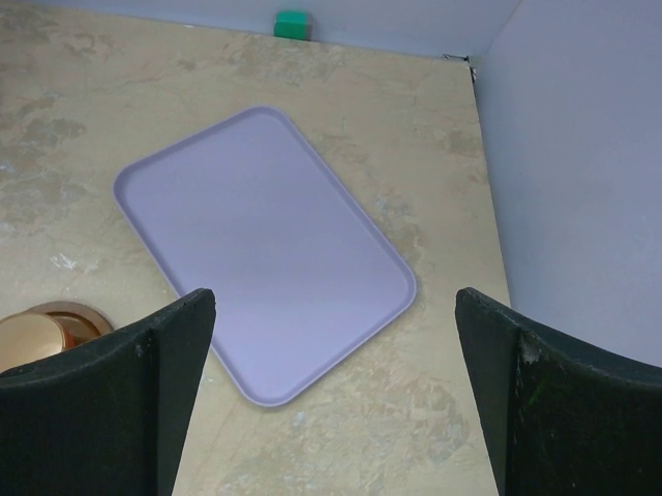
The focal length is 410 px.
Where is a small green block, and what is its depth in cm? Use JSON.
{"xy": [293, 23], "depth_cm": 54.9}
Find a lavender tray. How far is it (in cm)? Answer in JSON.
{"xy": [259, 238], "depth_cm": 45.1}
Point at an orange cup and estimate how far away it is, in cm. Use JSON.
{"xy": [36, 336], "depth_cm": 32.7}
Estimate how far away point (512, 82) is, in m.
0.54
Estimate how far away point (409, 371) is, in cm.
43.1
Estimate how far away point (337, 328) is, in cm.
43.1
